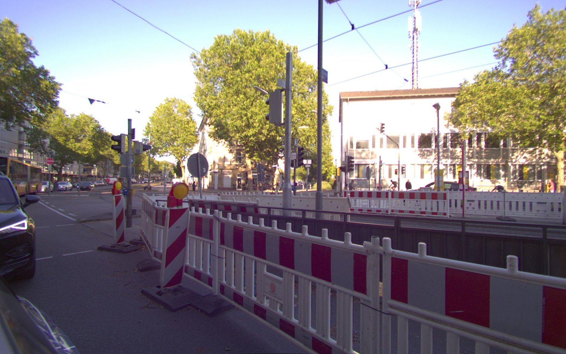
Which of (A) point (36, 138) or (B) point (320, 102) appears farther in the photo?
(A) point (36, 138)

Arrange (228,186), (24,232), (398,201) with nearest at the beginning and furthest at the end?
1. (24,232)
2. (398,201)
3. (228,186)

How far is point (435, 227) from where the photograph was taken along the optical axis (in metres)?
10.3

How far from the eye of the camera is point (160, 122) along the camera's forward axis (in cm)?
5868

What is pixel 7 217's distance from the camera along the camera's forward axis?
157 inches

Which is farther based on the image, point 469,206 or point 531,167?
point 531,167

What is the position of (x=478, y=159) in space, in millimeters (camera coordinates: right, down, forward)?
(23984, -1970, 35256)

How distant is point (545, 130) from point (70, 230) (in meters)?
38.4

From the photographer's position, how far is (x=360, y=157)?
3789cm

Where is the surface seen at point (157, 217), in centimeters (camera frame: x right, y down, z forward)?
(-203, 67, 492)

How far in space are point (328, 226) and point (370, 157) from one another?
29650 mm

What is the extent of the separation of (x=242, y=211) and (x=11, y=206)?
362 centimetres

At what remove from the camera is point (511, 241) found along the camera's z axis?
7.55 metres

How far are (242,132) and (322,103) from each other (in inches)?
1226

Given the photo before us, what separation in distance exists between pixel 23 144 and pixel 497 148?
8717cm

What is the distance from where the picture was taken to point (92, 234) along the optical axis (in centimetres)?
824

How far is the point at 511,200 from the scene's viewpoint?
1115 centimetres

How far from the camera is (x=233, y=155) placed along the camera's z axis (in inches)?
2109

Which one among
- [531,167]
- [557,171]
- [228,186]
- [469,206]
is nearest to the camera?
[469,206]

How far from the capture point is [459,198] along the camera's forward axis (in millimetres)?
12098

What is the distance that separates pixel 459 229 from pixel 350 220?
6232 mm

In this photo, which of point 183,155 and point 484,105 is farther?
point 183,155

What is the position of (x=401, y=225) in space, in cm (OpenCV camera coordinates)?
(443, 172, 1059)
